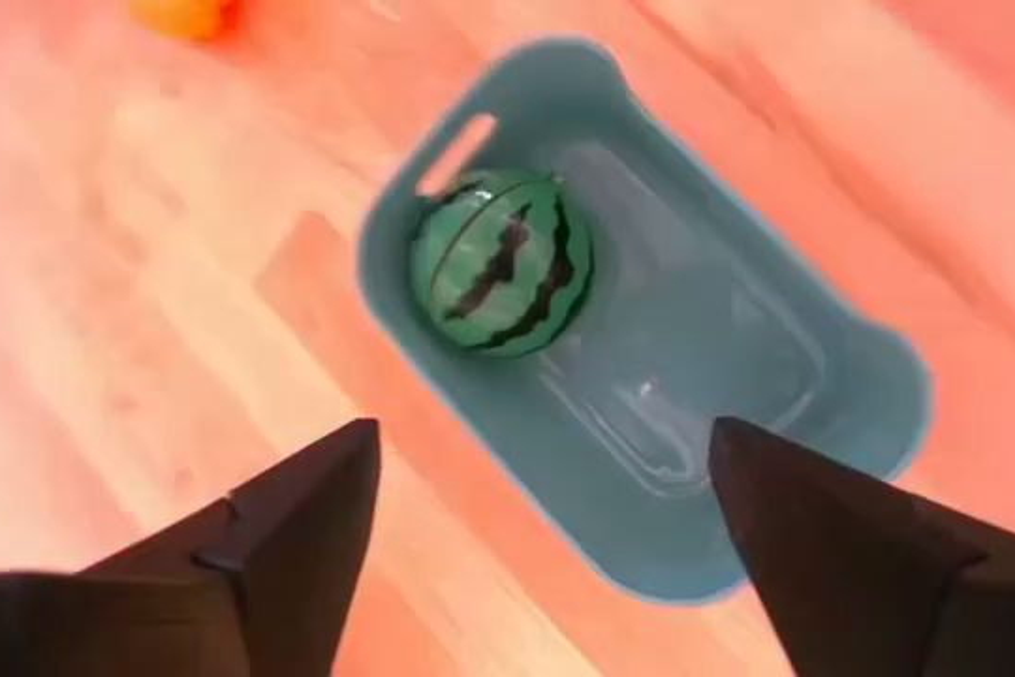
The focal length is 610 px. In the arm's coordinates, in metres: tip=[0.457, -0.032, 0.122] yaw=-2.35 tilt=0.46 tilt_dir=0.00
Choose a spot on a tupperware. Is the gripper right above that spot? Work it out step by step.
Tupperware: pixel (829, 407)
Where the gripper would land: (630, 389)
Error right in the picture ≈ 0.064 m
Error up in the picture ≈ -0.003 m
Picture right, in the arm's axes = (cos(yaw), sin(yaw)) = (cos(-2.35), sin(-2.35)) = (-0.703, -0.711)
Picture up, in the arm's axes = (-sin(yaw), cos(yaw)) = (0.711, -0.703)
Move = error right × picture right + error up × picture up = 0.064 × (-0.703, -0.711) + (-0.003) × (0.711, -0.703) = (-0.047, -0.043) m
Goal = tip + move = (0.457, -0.032) + (-0.047, -0.043) = (0.410, -0.075) m
Distance to move = √((-0.047)² + (-0.043)²) = 0.064 m
Lined up (within 0.02 m)? 0.064 ≥ 0.02, so no
